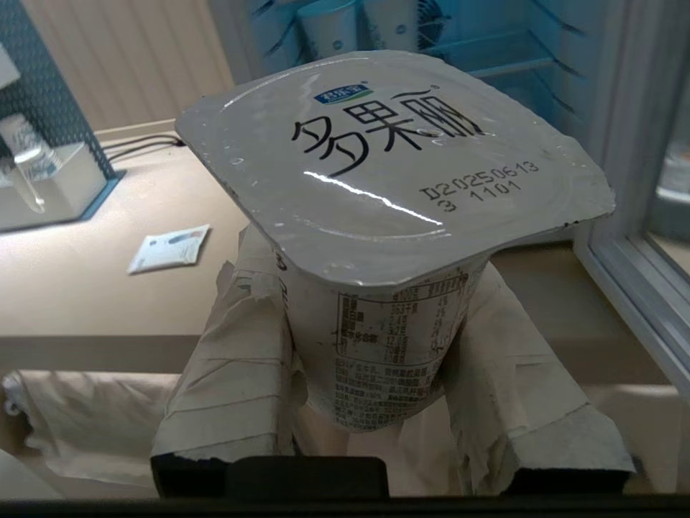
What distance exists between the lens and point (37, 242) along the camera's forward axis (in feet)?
2.92

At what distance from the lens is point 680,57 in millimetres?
368

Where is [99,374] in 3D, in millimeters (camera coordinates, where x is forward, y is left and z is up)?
(1018, 555, -260)

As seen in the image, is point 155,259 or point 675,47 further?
point 155,259

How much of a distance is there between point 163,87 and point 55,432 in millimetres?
891

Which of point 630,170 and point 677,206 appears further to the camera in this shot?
point 677,206

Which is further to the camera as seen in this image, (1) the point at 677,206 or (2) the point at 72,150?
(2) the point at 72,150

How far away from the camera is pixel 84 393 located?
1045 millimetres

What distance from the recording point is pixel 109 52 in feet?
3.58

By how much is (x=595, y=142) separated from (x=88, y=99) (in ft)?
3.95

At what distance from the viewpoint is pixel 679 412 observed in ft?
2.26

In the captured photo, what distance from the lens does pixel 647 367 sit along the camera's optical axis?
1.678ft

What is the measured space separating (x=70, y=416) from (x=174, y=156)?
0.67m

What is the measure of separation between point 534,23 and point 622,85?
0.23m

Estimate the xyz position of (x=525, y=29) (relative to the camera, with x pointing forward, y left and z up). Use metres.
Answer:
(0.622, -0.235, 0.301)

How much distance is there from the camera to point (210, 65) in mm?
1088

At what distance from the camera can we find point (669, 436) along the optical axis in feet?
2.35
